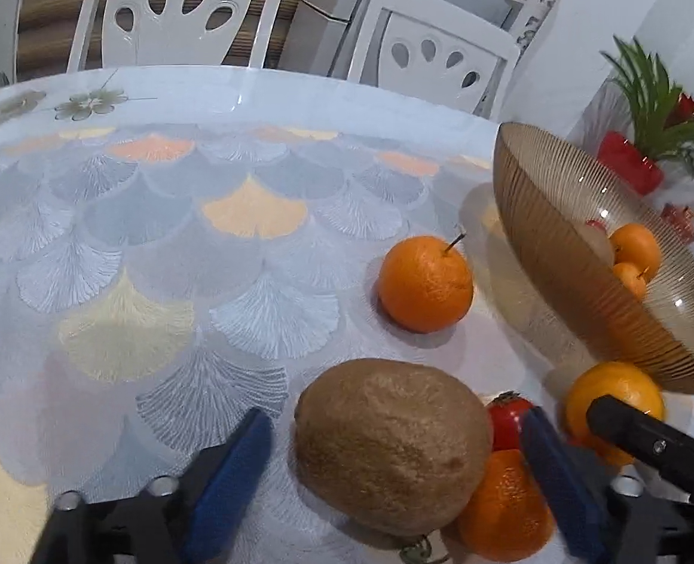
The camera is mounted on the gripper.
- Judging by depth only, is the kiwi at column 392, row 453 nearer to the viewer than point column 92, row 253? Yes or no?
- yes
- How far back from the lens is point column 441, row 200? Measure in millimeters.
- ~256 millimeters
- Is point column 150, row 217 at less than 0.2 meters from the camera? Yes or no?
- yes
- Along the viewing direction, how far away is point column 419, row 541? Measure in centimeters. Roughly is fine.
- ~10 centimeters
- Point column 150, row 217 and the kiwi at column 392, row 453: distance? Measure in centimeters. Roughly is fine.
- ~15 centimeters
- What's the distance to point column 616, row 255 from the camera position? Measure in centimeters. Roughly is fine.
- ~26 centimeters
